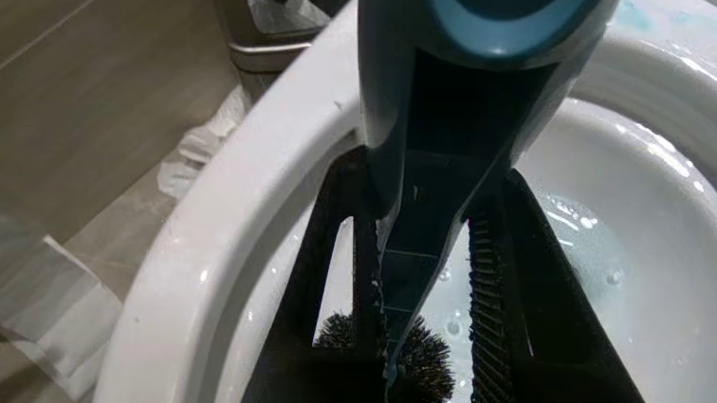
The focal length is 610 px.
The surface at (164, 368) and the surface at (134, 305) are 4cm apart.
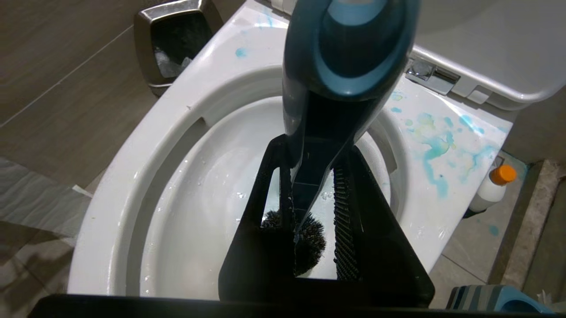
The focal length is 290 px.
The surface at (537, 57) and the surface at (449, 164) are 13cm apart.
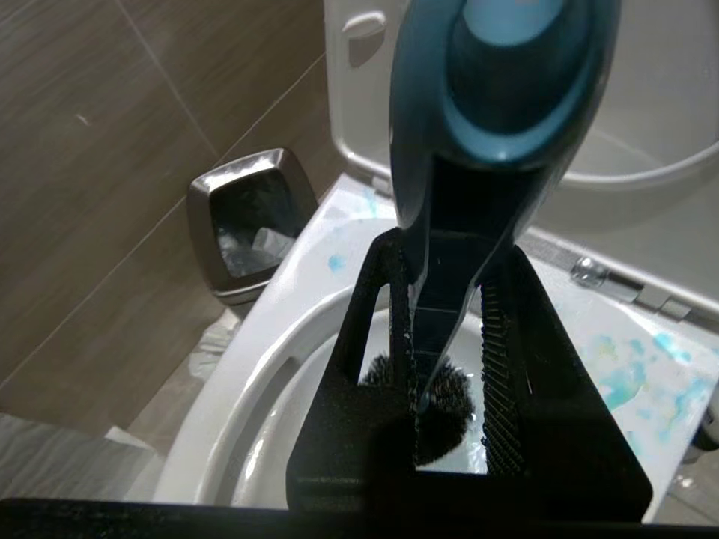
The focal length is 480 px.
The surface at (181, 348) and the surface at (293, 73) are 52cm apart.
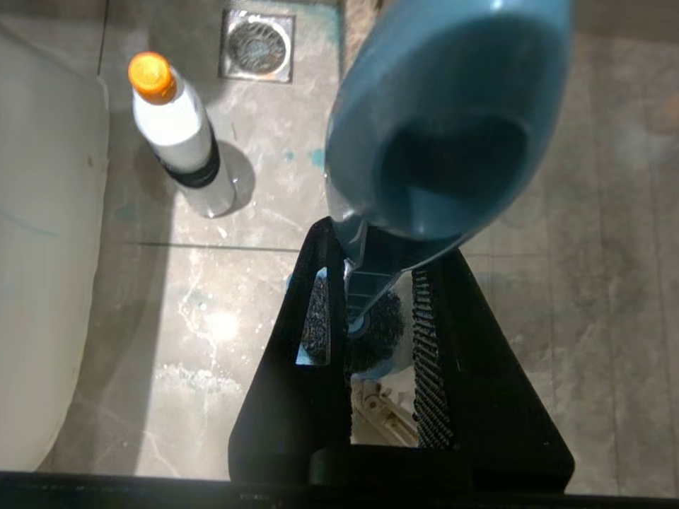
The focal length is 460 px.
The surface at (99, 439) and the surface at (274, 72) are 52cm apart.
